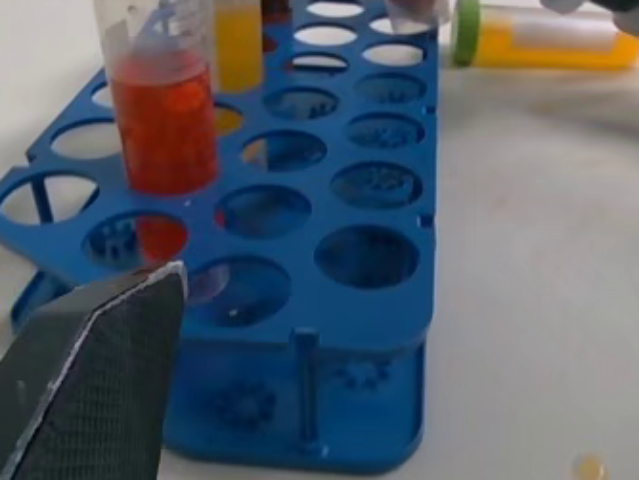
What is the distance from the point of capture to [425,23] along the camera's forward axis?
12.84 inches

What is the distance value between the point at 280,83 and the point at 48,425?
23.4 cm

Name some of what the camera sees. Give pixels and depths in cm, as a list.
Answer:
- yellow tube (548, 41): 39.0 cm

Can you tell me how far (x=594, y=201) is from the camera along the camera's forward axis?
29.5 centimetres

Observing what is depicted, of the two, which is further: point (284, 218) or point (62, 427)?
point (284, 218)

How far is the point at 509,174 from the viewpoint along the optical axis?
312 mm

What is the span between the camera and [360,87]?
29.0 centimetres

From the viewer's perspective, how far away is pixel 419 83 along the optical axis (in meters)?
0.288

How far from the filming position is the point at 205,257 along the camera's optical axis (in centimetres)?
19.9

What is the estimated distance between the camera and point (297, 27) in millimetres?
333

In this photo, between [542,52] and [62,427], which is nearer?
[62,427]

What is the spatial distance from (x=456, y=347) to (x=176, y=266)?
5.82 inches

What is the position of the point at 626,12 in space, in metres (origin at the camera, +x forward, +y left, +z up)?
(0.315, -0.133, 0.099)

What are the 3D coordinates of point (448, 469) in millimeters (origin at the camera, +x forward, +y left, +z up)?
(194, -34, -59)

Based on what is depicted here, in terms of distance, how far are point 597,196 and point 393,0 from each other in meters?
0.120

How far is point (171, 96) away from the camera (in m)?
0.207

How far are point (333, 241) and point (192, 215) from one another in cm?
4.1

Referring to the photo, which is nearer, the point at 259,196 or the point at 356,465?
the point at 356,465
